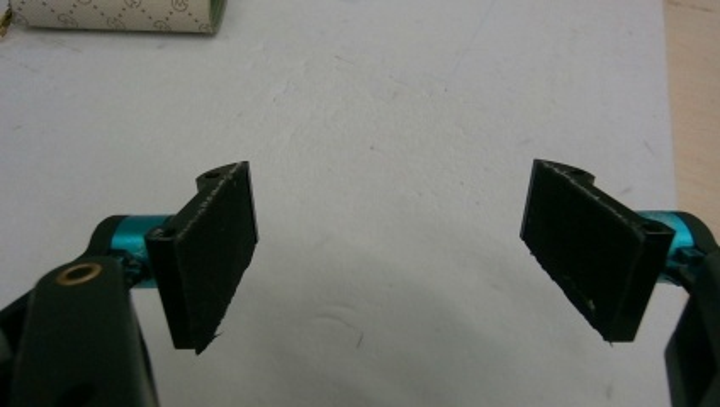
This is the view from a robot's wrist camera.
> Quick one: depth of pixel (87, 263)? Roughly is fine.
Approximately 7 cm.
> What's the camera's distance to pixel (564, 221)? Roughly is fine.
Approximately 9 cm.
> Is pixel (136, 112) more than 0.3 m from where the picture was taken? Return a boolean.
False
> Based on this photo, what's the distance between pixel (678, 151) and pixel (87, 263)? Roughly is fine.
Approximately 24 cm.
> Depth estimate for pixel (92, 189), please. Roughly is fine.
Approximately 14 cm.
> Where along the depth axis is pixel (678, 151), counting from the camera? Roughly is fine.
Approximately 18 cm.
